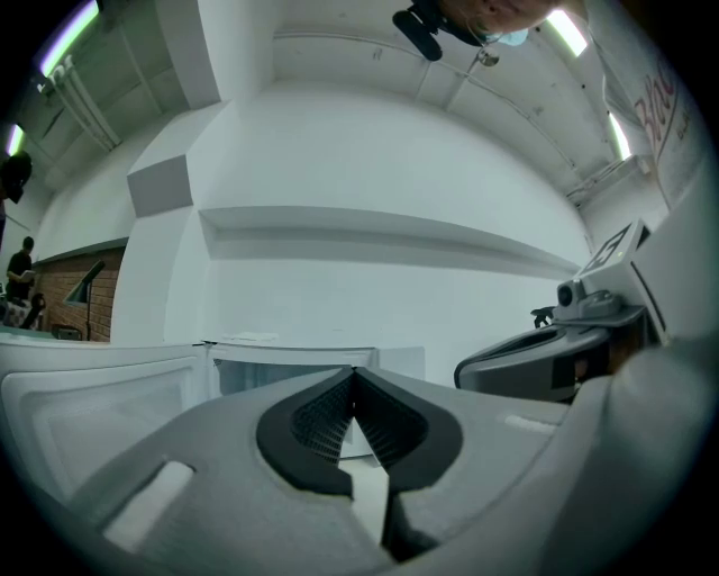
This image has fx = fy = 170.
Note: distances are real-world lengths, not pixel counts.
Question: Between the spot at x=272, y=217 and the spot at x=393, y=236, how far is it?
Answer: ~552 mm

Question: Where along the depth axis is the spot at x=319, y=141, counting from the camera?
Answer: ~687 mm

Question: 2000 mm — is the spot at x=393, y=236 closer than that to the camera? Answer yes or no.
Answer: yes

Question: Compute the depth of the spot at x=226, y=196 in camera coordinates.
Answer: ~538 mm

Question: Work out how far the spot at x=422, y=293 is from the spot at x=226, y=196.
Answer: ~945 mm

